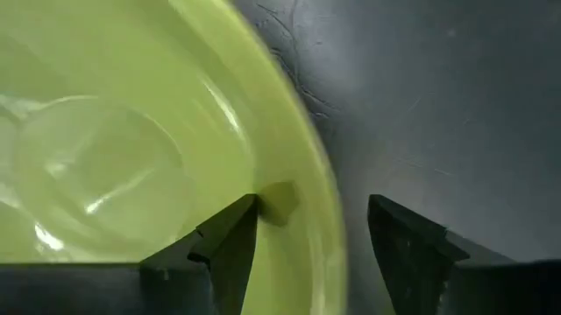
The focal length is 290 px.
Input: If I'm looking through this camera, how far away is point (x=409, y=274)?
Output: 7.5 cm
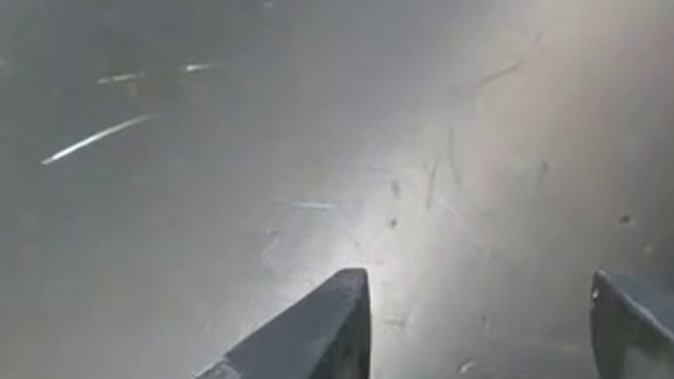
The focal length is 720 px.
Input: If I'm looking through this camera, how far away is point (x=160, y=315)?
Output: 30.7 cm
